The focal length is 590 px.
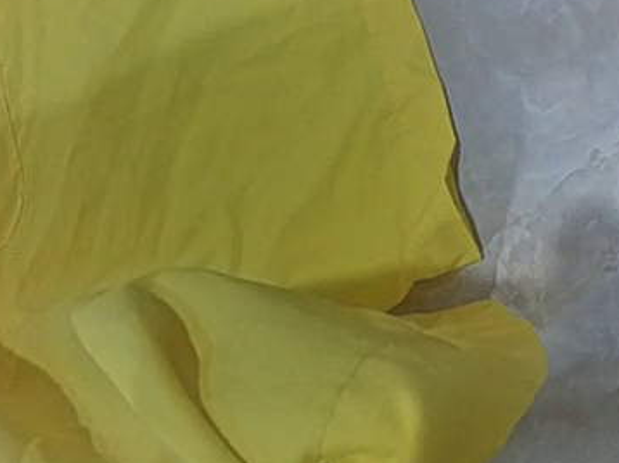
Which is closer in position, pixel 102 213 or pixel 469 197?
pixel 469 197

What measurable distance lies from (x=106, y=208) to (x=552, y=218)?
8.98 inches

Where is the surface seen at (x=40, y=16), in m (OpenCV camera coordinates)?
(-0.159, -0.124, 0.306)

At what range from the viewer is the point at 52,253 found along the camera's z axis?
1.052 feet

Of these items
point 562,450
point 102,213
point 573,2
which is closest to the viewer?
point 573,2

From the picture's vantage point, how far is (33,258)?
0.33 meters

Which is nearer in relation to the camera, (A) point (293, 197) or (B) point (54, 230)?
(A) point (293, 197)

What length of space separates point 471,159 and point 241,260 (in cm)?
12.1

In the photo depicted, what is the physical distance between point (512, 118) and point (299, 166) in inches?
4.03

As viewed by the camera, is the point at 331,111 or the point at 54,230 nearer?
the point at 331,111

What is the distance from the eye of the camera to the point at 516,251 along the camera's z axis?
0.870 ft

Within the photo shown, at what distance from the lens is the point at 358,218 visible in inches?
10.68

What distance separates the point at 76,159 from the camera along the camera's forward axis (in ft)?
1.01

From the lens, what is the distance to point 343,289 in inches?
10.99

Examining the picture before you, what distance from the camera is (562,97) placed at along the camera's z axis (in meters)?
0.25

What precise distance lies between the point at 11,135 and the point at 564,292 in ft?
1.04

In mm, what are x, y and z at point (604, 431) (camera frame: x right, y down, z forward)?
(148, 104, 263)

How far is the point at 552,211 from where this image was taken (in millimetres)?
259

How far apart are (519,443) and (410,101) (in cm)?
17.9

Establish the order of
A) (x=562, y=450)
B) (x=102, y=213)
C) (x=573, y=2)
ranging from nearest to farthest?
(x=573, y=2)
(x=562, y=450)
(x=102, y=213)

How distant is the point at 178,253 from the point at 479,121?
16.3 centimetres

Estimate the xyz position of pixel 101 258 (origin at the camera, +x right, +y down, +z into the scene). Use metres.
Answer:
(-0.115, 0.016, 0.313)

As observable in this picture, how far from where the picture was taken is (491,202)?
265 millimetres
